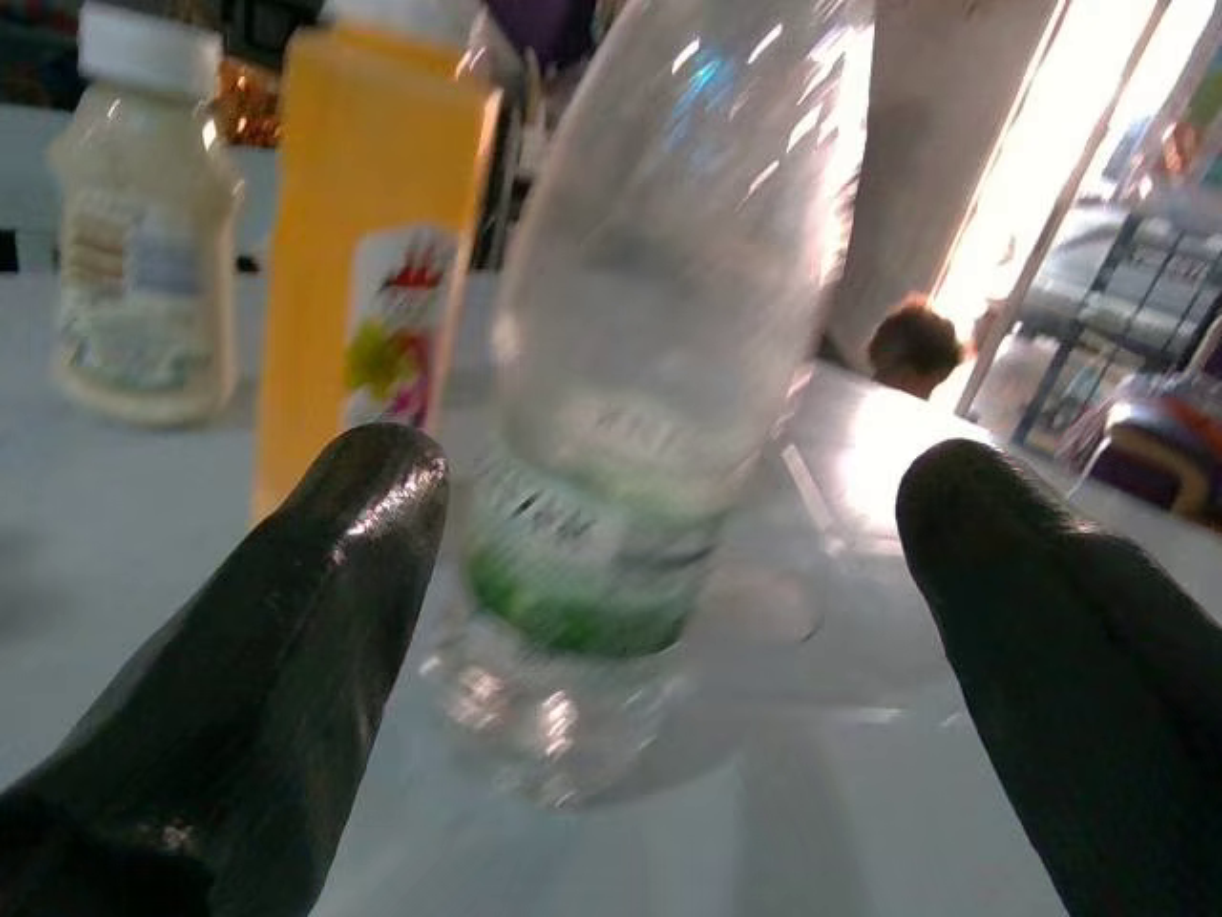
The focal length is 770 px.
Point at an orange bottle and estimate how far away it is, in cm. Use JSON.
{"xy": [388, 125], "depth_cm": 18.1}
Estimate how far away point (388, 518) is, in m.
0.083
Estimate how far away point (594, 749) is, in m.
0.172
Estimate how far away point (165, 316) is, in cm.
26.8
